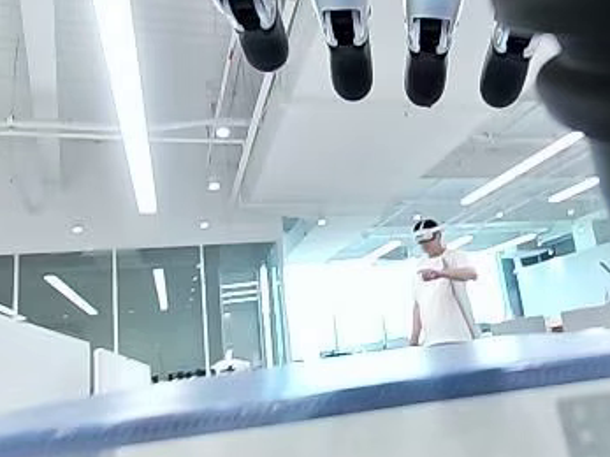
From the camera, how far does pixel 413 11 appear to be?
0.16 meters

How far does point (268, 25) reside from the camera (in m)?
0.17

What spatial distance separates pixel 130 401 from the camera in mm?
133

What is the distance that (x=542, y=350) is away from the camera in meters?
0.15

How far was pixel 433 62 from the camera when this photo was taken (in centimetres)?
18.3
